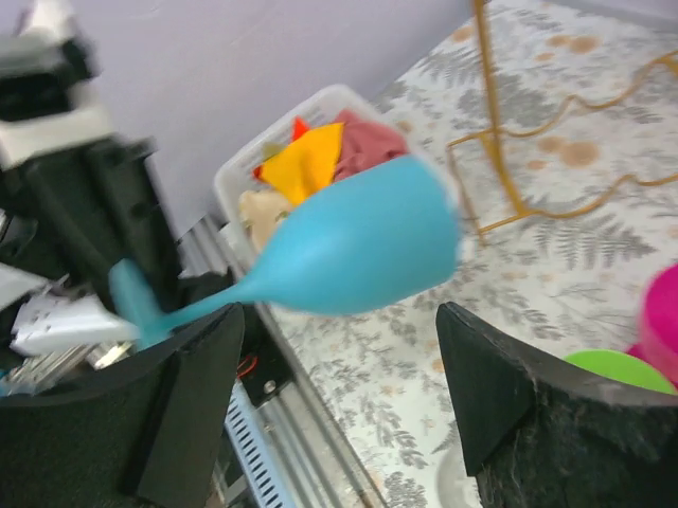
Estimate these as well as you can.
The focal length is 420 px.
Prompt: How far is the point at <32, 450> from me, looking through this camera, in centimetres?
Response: 5.1 centimetres

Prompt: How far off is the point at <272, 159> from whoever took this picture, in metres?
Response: 0.660 metres

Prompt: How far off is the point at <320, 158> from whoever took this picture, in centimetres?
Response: 59.7 centimetres

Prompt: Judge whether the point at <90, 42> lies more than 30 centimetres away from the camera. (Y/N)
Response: Y

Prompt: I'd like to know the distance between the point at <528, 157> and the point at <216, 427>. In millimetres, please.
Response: 579 millimetres

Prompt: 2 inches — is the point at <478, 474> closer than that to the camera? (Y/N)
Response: N

